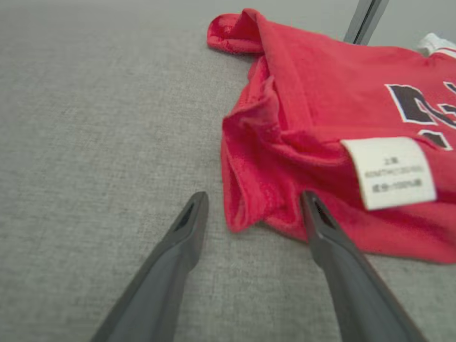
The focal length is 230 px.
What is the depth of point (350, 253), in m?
0.07
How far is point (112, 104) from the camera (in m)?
0.14
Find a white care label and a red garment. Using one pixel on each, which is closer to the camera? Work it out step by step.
White care label: at (392, 166), depth ≈ 8.1 cm
Red garment: at (328, 93), depth ≈ 15.4 cm
Comparison: 8.1 < 15.4
Answer: white care label
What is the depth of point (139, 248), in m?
0.09
